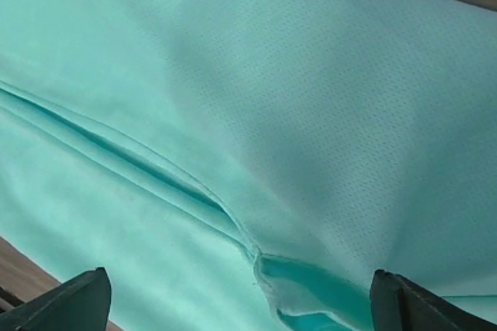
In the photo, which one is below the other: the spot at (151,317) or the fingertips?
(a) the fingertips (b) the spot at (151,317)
(b) the spot at (151,317)
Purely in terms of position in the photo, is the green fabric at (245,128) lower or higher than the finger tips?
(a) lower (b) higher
(b) higher
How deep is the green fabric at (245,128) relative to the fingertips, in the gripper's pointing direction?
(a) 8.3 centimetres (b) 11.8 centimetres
(a) 8.3 centimetres
